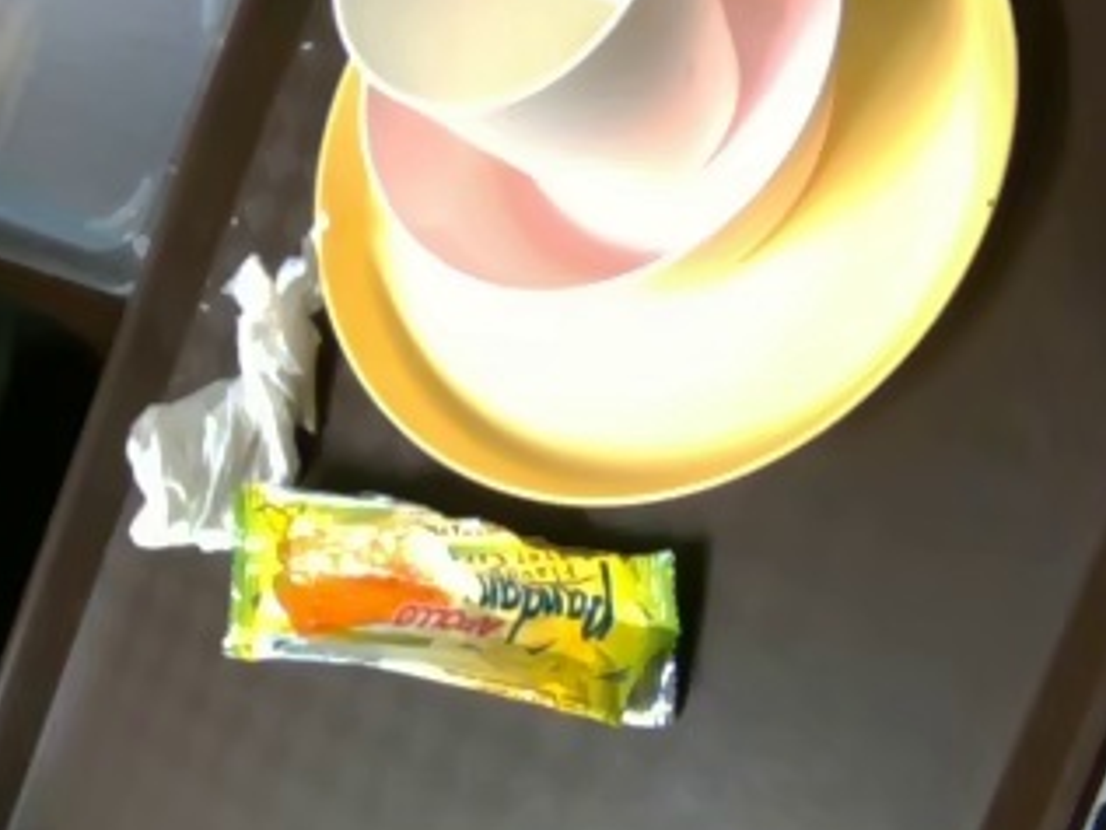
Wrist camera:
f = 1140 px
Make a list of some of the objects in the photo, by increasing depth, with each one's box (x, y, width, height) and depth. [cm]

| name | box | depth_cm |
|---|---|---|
| yellow snack packet | [224, 483, 455, 245] | 31.1 |
| crumpled white tissue | [126, 252, 196, 301] | 32.3 |

